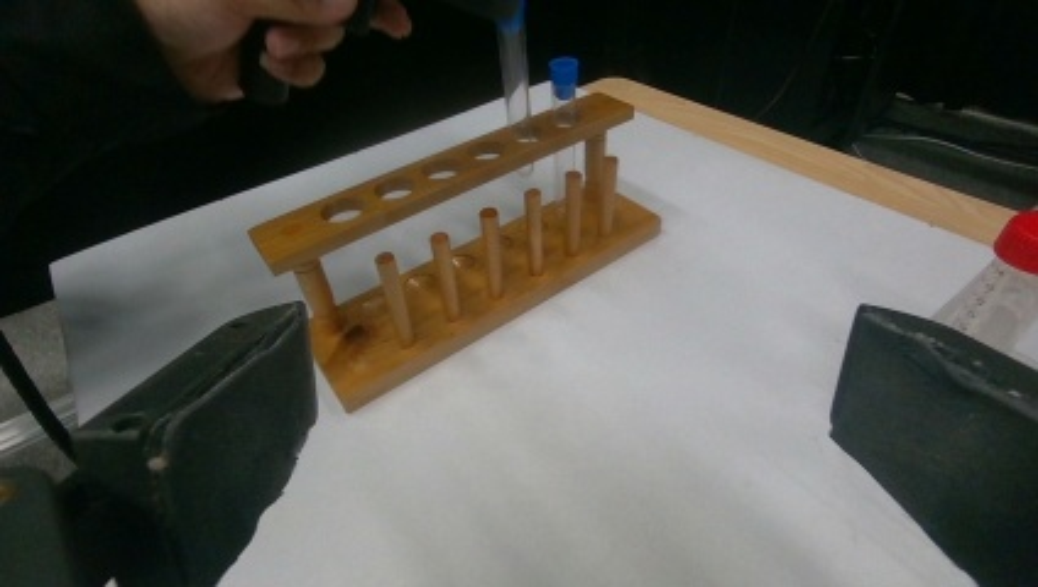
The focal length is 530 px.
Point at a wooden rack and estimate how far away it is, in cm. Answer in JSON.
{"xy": [383, 336], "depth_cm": 29.9}
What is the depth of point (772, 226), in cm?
37.7
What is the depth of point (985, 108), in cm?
172.0
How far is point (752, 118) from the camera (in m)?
1.47
